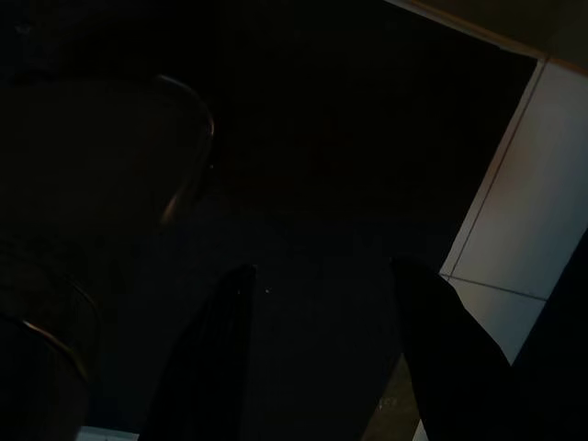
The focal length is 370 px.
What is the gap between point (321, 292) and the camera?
2.327 feet

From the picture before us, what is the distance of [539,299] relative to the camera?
0.813 m

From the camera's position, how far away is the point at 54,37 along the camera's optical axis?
539 millimetres

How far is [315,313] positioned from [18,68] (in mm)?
624

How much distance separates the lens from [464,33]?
24.08 inches

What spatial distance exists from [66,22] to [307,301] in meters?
0.592

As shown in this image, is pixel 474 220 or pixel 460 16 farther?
pixel 474 220

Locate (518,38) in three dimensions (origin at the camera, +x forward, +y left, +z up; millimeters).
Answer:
(571, -339, 271)

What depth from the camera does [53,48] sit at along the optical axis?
541 millimetres

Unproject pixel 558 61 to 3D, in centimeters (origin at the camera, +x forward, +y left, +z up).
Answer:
(63.4, -44.4, 26.2)

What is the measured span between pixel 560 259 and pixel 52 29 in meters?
1.014

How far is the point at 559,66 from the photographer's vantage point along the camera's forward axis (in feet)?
2.177

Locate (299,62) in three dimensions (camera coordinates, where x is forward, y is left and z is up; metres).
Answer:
(0.595, -0.005, 0.245)

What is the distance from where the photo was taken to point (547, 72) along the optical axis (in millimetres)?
660

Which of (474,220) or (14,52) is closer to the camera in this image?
(14,52)

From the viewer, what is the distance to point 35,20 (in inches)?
20.90

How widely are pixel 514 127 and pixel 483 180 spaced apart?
0.108 meters

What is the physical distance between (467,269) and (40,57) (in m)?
0.830

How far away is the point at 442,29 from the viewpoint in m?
0.607

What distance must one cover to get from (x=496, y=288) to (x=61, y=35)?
2.984ft
